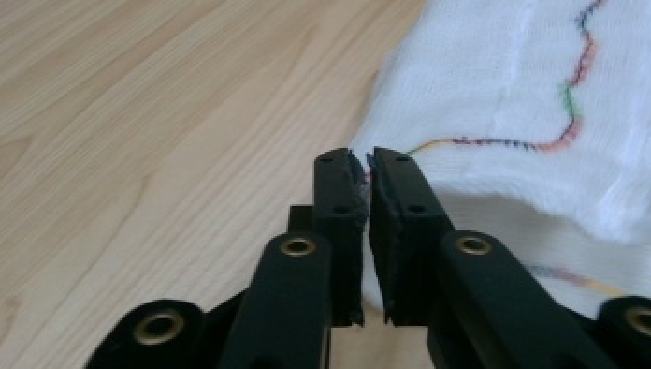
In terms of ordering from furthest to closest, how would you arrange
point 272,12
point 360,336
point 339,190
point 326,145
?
point 272,12 > point 326,145 > point 360,336 > point 339,190

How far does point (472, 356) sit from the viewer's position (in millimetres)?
70

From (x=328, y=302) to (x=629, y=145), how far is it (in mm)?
97

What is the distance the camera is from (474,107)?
0.383 ft

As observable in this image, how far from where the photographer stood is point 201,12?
227 mm

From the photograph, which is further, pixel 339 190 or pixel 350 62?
pixel 350 62

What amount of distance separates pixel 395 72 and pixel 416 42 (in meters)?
0.015

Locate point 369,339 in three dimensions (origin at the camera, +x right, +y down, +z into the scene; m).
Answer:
(0.015, 0.053, 0.137)

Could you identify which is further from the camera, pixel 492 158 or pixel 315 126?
pixel 315 126

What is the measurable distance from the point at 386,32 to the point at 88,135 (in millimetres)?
153

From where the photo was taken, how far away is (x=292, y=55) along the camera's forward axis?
0.207 m

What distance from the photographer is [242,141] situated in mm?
181

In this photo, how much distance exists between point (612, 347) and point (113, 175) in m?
0.180

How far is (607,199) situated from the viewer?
9.5 cm

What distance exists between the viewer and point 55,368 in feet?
0.451

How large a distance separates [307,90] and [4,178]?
5.45 inches

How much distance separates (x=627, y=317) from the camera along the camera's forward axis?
5.9cm

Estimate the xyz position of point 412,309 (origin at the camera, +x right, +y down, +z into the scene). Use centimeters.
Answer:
(1.8, 2.7, 8.5)

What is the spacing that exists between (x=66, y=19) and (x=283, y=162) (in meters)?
0.161

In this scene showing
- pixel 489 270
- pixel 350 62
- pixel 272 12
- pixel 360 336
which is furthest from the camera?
pixel 272 12

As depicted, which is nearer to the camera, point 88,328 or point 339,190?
point 339,190

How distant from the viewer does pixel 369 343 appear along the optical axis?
136 millimetres

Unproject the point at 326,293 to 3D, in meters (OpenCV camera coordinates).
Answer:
(0.000, 0.017, 0.065)
